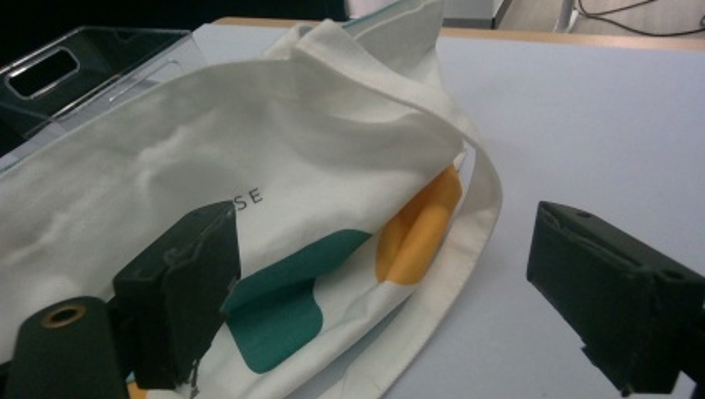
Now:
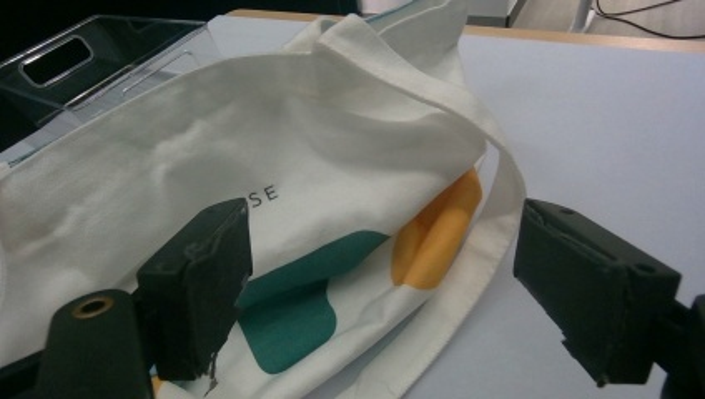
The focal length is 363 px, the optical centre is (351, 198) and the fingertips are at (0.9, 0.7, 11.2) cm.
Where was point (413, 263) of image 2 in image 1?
[395, 260]
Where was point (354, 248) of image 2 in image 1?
[338, 247]
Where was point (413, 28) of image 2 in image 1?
[389, 32]
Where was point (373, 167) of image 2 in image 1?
[354, 167]
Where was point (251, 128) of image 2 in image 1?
[235, 133]
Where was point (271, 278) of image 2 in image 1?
[258, 279]
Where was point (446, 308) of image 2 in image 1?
[429, 302]
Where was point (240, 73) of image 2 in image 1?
[221, 80]
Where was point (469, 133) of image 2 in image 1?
[446, 132]
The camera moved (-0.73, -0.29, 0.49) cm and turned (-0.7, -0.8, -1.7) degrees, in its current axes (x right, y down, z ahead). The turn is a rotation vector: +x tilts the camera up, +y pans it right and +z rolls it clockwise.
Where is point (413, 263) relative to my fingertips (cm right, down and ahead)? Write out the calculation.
In image 1: (395, 260)
Lens distortion: small
Without the rotation = (395, 260) rotated by (0.7, 0.8, 1.7) degrees = (398, 257)
Disparity in x = 398 - 413 = -15 px
Pixels from centre = 398 - 351 = 47 px
Depth = (focal length * move right - pixels from centre * move ahead) / disparity = (363 * (-0.73) - 47 * 0.49) / (-15) = (-264.99 - 23.03) / (-15) = -288.02 / (-15) = 19.2 cm
Right of the camera = (x - centre x) * depth / focal length = (413 - 351) * 19.2 / 363 = 3.3 cm
Down from the camera = (y - centre y) * depth / focal length = (263 - 198) * 19.2 / 363 = 3.4 cm
From the fingertips = (right, down, depth) - fingertips = (3.3, 3.4, 19.2) - (0.9, 0.7, 11.2) = (2.4, 2.7, 8.0) cm
Between the fingers? no
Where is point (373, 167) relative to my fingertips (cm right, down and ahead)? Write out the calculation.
In image 1: (354, 167)
Lens distortion: small
Without the rotation = (354, 167) rotated by (0.7, 0.8, 1.7) degrees = (360, 163)
Disparity in x = 360 - 373 = -13 px
Pixels from centre = 360 - 351 = 9 px
Depth = (focal length * move right - pixels from centre * move ahead) / disparity = (363 * (-0.73) - 9 * 0.49) / (-13) = (-264.99 - 4.41) / (-13) = -269.4 / (-13) = 20.7 cm
Right of the camera = (x - centre x) * depth / focal length = (373 - 351) * 20.7 / 363 = 1.3 cm
Down from the camera = (y - centre y) * depth / focal length = (167 - 198) * 20.7 / 363 = -1.8 cm
From the fingertips = (right, down, depth) - fingertips = (1.3, -1.8, 20.7) - (0.9, 0.7, 11.2) = (0.4, -2.5, 9.5) cm
Between the fingers? no
